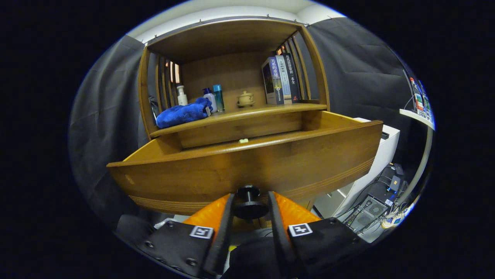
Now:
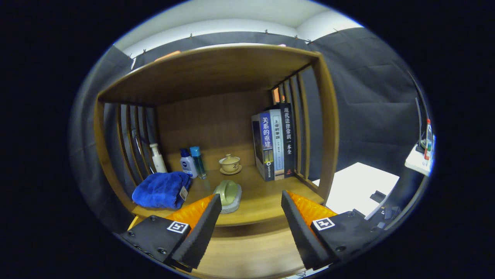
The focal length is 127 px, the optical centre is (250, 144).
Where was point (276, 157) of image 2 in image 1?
[283, 85]
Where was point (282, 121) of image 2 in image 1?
[285, 62]
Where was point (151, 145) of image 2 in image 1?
[178, 87]
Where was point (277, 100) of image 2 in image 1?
[280, 53]
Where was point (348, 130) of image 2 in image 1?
[348, 94]
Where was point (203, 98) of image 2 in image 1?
[222, 56]
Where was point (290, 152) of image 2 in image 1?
[294, 82]
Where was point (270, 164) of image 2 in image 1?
[279, 90]
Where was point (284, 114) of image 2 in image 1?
[286, 58]
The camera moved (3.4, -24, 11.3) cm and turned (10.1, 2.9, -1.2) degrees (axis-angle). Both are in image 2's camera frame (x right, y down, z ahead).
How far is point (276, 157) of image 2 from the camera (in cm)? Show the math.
In image 1: (283, 85)
Lens distortion: too large to triangulate
Depth by eye ≈ 40.0 cm
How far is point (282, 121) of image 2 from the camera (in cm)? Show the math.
In image 1: (285, 62)
Lens distortion: too large to triangulate
Depth by eye ≈ 37.8 cm
